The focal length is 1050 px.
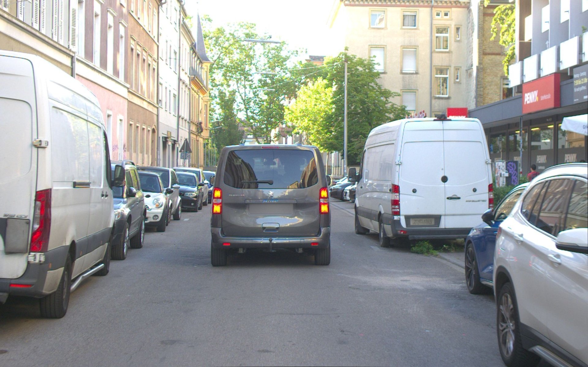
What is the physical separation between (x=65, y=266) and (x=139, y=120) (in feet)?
121

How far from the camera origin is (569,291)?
22.0 feet

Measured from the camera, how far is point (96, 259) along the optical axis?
12.8m

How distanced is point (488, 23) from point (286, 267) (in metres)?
65.9

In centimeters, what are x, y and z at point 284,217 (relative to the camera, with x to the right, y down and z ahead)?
(-11, 55, 1539)

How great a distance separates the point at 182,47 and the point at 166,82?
9461 millimetres

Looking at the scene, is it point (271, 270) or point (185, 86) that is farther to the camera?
point (185, 86)

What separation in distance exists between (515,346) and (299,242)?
284 inches

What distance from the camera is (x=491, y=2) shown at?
78.9 metres

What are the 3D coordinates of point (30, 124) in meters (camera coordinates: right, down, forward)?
(-2.34, -0.49, 9.37)

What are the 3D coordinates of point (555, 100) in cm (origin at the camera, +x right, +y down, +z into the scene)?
(813, -242, 3232)

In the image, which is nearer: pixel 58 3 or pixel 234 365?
pixel 234 365

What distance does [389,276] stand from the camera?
14932 mm

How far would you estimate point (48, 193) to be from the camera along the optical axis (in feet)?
31.0

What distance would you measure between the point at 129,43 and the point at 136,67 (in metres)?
1.51

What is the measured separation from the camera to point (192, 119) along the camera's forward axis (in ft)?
242

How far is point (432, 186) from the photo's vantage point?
19.4 metres

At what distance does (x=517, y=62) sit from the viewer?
7531 cm

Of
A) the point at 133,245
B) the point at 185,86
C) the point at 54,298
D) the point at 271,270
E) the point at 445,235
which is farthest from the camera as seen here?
the point at 185,86

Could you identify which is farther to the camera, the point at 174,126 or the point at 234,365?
the point at 174,126

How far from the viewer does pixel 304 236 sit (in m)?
15.4

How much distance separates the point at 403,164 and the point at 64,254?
34.9 ft

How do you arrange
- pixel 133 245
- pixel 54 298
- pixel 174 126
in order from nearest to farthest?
pixel 54 298 → pixel 133 245 → pixel 174 126
